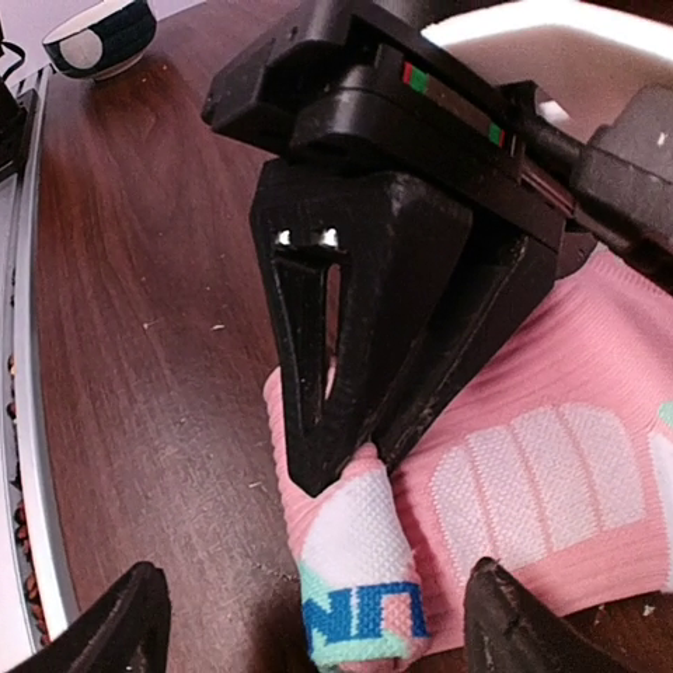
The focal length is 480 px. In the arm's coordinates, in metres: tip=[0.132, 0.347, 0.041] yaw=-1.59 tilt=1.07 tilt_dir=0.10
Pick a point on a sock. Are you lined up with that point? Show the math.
Sock: at (585, 466)
Spot straight below the gripper: (314, 588)
Error right in the picture ≈ 0.070 m
Error up in the picture ≈ 0.025 m
Picture right, in the arm's axes = (cos(yaw), sin(yaw)) = (cos(-1.59), sin(-1.59)) = (-0.019, -1.000)
Picture up, in the arm's axes = (-sin(yaw), cos(yaw)) = (1.000, -0.019)
Move = error right × picture right + error up × picture up = 0.070 × (-0.019, -1.000) + 0.025 × (1.000, -0.019) = (0.024, -0.070) m
Target = tip + move = (0.132, 0.347) + (0.024, -0.070) = (0.156, 0.277) m
Distance to move = √(0.024² + (-0.070)²) = 0.074 m
Lined up (within 0.02 m)? 0.074 ≥ 0.02, so no
